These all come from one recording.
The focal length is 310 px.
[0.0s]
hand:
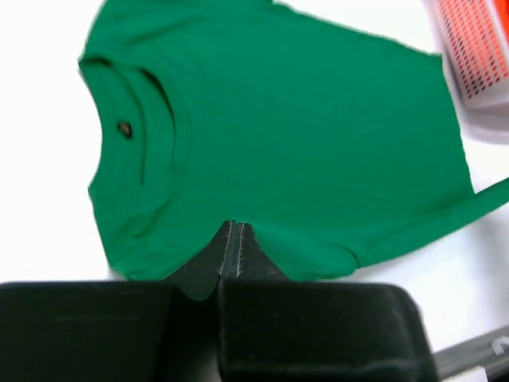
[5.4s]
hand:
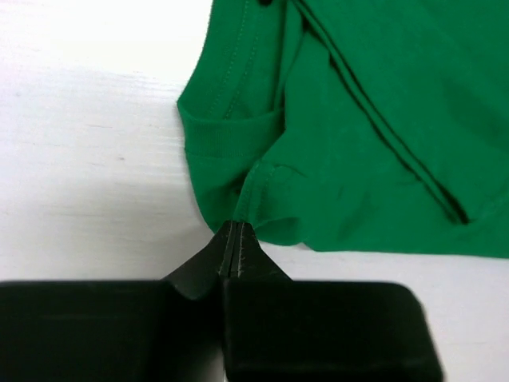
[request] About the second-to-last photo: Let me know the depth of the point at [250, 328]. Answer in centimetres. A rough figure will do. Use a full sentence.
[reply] Along the camera's viewing axis, the point at [250, 328] is 3 cm out.
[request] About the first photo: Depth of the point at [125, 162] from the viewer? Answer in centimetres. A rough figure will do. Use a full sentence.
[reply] The distance between the lens and the point at [125, 162] is 30 cm.
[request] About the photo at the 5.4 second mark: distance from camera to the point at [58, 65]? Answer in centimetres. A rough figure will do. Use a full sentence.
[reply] In camera coordinates, the point at [58, 65] has a depth of 14 cm.
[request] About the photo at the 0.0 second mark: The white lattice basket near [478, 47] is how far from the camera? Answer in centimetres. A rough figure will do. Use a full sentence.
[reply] The white lattice basket near [478, 47] has a depth from the camera of 58 cm.
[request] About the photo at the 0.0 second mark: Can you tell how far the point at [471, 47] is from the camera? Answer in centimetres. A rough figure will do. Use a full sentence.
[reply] In camera coordinates, the point at [471, 47] has a depth of 60 cm.
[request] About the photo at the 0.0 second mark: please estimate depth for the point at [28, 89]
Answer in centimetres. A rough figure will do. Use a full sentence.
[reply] The point at [28, 89] appears at a camera distance of 28 cm.
